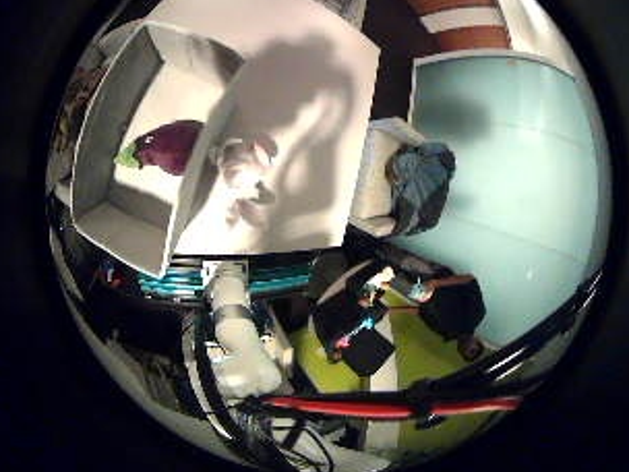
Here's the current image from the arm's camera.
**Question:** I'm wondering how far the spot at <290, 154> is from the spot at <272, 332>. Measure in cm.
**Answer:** ~131.4 centimeters

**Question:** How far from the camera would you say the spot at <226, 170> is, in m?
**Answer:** ~0.244 meters

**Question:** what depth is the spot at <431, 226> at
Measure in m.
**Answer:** ~1.158 meters

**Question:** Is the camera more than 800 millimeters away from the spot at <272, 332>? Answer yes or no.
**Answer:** yes

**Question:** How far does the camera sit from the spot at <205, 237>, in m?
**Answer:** ~0.336 meters

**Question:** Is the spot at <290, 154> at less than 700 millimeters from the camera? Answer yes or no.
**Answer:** yes

